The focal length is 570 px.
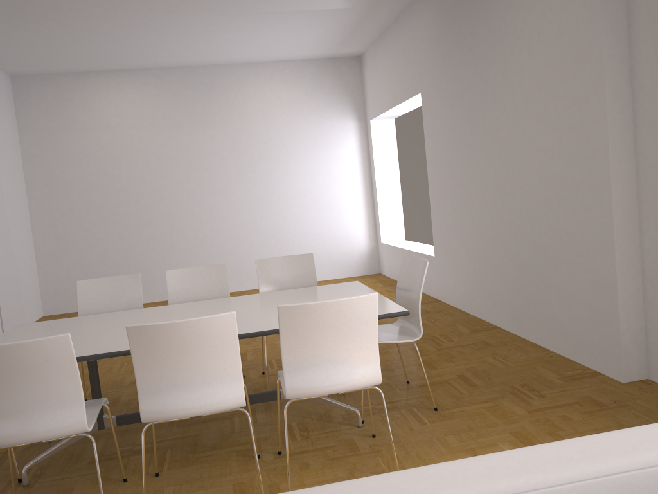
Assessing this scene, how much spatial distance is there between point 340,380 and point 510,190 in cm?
282

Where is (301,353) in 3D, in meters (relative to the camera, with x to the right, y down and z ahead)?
(-0.13, 0.55, 2.67)

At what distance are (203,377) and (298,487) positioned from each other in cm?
74

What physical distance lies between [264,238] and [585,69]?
6013 mm

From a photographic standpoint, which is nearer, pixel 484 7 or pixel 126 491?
pixel 126 491

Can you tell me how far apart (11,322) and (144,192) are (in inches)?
101

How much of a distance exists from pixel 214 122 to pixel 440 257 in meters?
4.20

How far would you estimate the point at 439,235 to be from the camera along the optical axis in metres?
6.56

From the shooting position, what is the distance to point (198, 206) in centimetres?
875

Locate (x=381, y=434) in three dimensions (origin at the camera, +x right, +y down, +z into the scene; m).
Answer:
(0.30, 1.15, 3.28)

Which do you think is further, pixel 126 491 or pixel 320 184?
pixel 320 184

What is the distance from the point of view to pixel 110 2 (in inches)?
205

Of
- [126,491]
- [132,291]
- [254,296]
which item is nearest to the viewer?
[126,491]

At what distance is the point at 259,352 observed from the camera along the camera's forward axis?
17.4ft

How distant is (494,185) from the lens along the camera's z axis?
512 cm

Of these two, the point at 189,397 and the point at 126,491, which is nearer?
the point at 189,397

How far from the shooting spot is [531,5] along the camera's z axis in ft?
13.9

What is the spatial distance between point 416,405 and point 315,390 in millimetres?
1207

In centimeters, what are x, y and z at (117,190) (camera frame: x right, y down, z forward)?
(-317, -67, 852)

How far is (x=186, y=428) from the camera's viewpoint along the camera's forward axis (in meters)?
3.65

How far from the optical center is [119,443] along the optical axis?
138 inches

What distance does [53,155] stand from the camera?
8.33 meters

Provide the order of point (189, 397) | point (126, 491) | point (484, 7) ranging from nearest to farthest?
point (189, 397) → point (126, 491) → point (484, 7)
